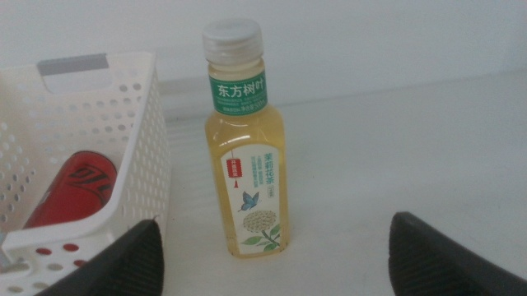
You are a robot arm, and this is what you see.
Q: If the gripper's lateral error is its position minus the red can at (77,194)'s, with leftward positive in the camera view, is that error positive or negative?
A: Negative
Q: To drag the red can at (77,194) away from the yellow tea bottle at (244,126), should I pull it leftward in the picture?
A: Yes
